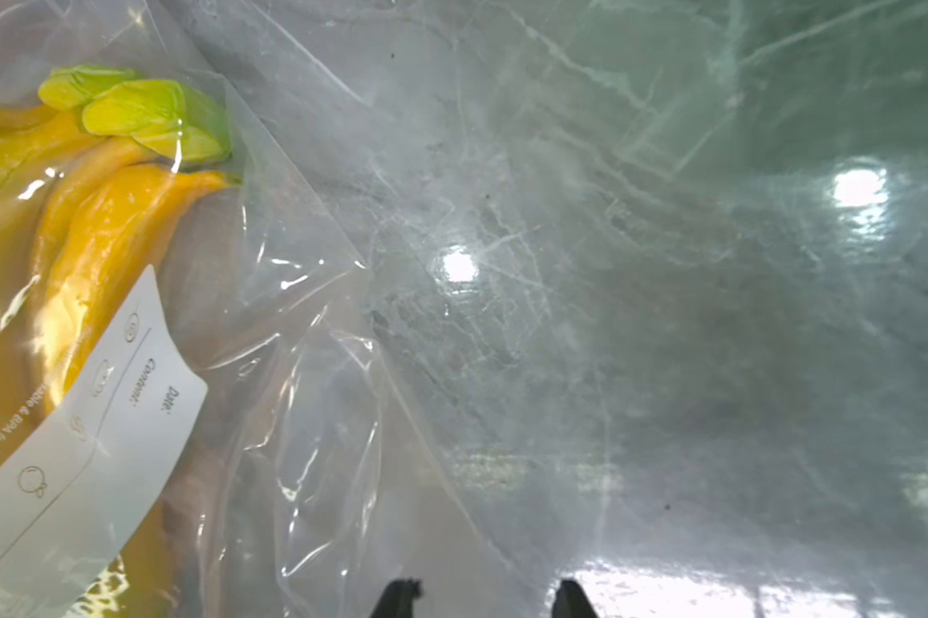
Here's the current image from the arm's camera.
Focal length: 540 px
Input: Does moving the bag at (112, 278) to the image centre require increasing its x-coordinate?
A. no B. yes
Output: B
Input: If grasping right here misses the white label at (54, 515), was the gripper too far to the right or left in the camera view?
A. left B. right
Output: B
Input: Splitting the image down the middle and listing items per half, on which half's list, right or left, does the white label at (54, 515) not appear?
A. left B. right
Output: B
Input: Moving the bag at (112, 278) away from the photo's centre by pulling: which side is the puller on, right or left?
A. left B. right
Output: A
